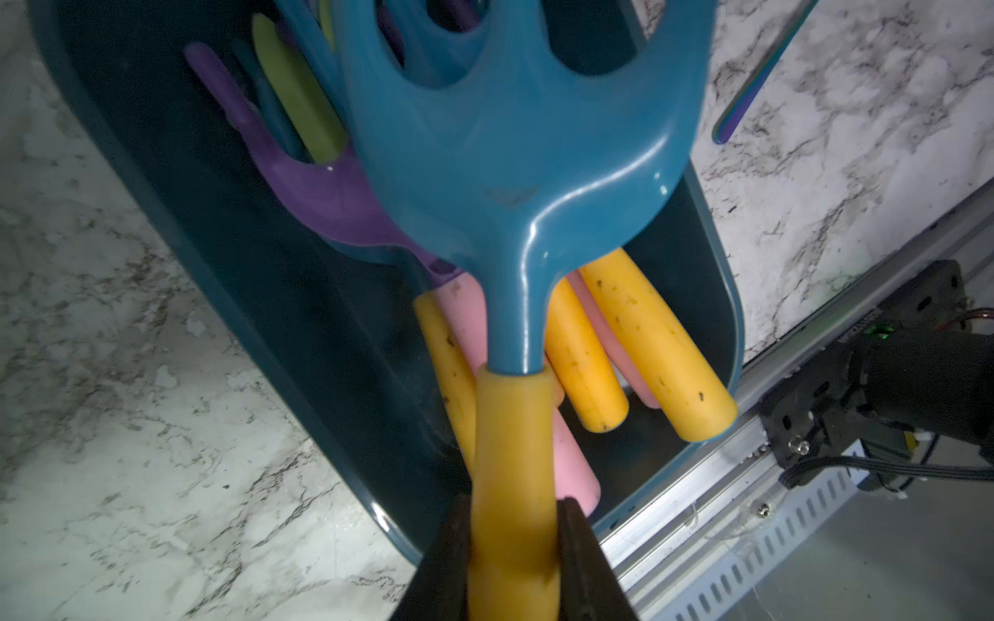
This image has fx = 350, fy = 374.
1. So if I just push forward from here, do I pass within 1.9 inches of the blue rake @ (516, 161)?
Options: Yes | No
No
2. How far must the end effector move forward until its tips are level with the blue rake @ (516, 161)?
0.3 inches
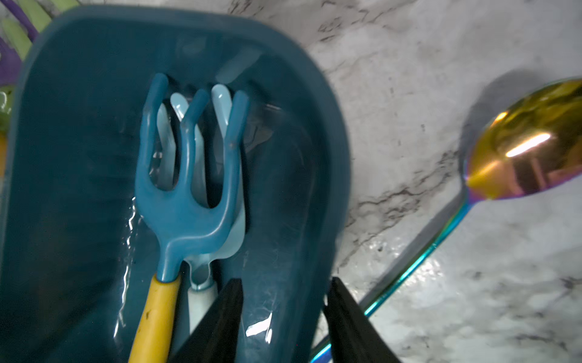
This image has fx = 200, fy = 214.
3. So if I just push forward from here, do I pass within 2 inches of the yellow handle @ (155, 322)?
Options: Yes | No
No
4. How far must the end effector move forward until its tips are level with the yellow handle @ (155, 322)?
0.5 inches
